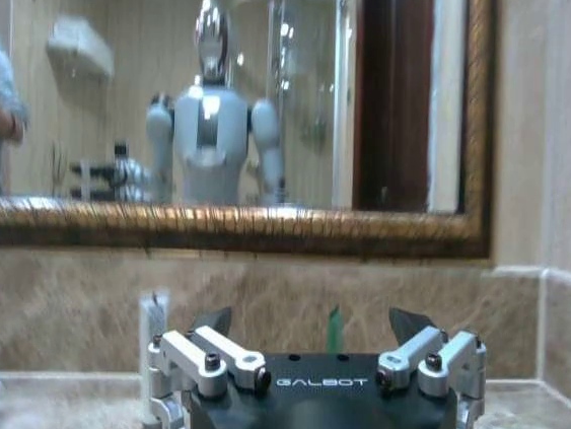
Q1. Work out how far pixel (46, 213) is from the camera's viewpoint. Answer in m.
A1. Close to 0.443 m.

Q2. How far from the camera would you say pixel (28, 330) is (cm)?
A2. Around 45.6 cm.

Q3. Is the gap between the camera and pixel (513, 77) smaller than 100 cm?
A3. Yes.

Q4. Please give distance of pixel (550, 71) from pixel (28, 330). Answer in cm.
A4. Close to 79.5 cm.

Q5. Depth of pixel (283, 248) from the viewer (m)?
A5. I'd estimate 0.460 m.

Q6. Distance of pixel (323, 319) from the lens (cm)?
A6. It's roughly 46.5 cm from the lens.

